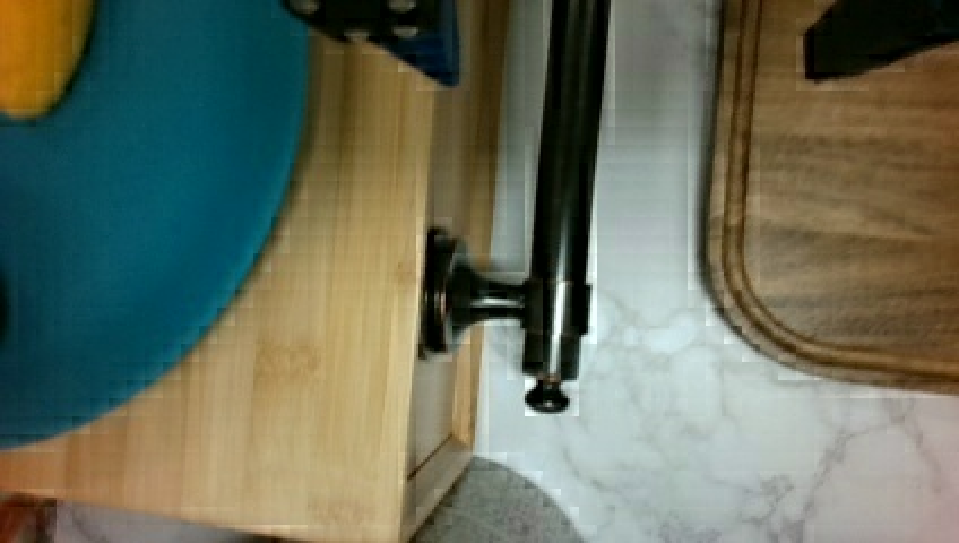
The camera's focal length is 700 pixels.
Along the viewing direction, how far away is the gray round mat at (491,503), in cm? 29
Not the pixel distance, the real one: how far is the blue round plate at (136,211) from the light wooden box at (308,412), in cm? 8
